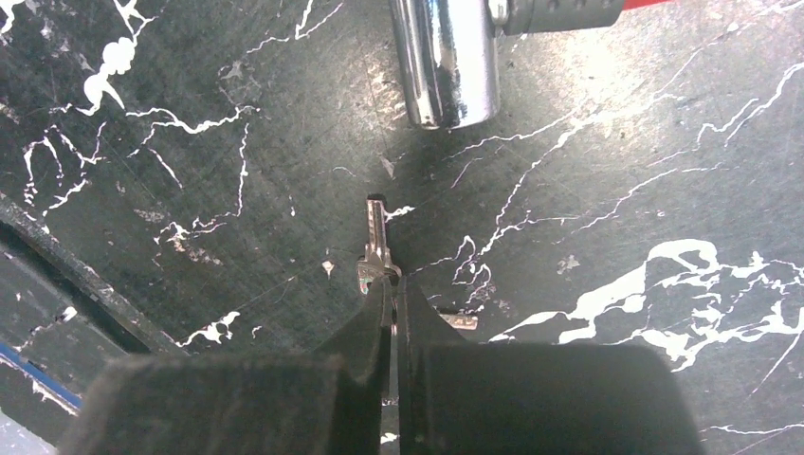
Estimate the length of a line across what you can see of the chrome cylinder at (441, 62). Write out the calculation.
True size ≈ 2.3 cm
Edges: (400, 65), (496, 59)
Size in pixels = √((496 - 400)² + (65 - 59)²) = 96 px
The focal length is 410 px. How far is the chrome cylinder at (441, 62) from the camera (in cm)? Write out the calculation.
Depth = focal length × true size / size in pixels = 410 × 2.3 / 96 = 9.8 cm
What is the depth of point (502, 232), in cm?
14.0
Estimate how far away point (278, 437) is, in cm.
3.0
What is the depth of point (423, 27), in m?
0.095
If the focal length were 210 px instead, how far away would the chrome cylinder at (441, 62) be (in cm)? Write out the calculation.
Depth = focal length × true size / size in pixels = 210 × 2.3 / 96 = 5.0 cm
